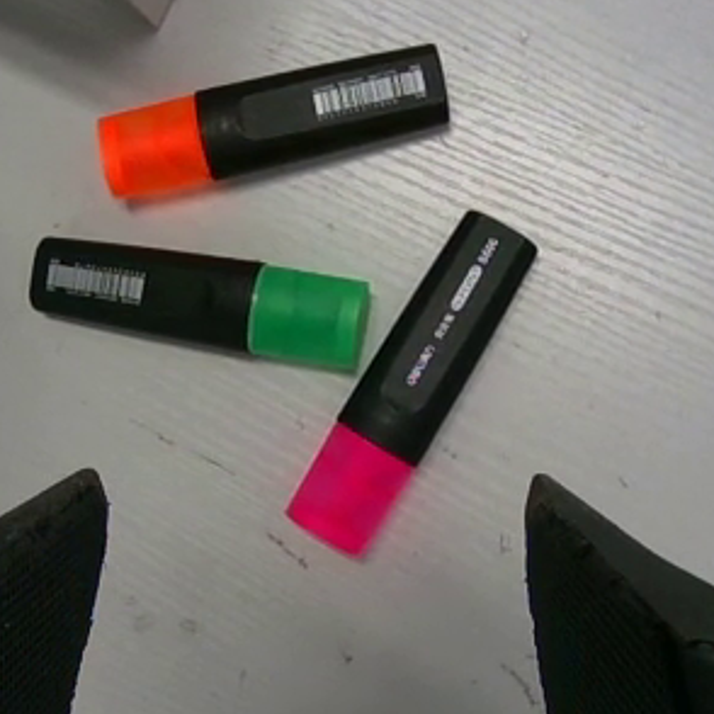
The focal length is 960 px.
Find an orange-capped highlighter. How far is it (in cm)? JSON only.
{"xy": [219, 132], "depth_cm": 27.9}
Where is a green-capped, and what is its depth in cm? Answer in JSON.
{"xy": [307, 314], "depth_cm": 27.6}
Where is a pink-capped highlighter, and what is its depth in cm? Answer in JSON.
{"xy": [392, 416], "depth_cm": 27.2}
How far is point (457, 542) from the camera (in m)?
0.285
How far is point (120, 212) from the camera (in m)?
0.301
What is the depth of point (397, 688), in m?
0.288
